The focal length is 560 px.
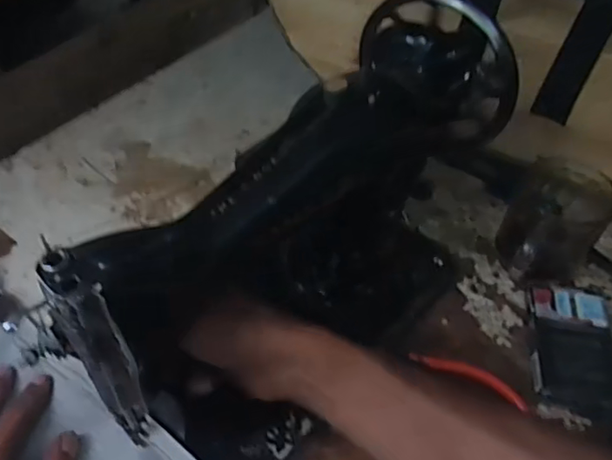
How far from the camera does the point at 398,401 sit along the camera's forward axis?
33.9cm

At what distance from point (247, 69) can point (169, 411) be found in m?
0.415

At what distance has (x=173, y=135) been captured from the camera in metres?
0.602

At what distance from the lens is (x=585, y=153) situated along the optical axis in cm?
51.6

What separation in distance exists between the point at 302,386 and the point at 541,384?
190 mm

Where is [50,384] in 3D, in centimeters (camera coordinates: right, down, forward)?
(-19.4, 11.8, 41.2)

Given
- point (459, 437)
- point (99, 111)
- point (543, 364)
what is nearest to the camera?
point (459, 437)

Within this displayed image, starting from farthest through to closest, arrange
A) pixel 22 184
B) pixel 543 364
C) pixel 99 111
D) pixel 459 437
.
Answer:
pixel 99 111 → pixel 22 184 → pixel 543 364 → pixel 459 437

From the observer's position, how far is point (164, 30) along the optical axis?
775mm

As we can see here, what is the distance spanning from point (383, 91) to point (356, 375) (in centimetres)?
18.1

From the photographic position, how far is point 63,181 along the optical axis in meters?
0.553

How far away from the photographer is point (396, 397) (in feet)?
1.110

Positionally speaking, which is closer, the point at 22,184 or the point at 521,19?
the point at 521,19

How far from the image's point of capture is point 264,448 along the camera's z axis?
403 mm

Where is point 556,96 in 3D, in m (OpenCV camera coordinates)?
(0.212, -0.115, 0.503)

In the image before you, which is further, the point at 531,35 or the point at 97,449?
the point at 531,35

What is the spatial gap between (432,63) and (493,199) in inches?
7.81

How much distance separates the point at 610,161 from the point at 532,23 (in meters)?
0.136

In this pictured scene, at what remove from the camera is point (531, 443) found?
31.6 centimetres

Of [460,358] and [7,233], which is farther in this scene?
[7,233]

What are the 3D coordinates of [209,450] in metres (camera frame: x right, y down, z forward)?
(-0.069, 0.156, 0.399)

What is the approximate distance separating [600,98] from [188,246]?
15.08 inches

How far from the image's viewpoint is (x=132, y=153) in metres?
0.582
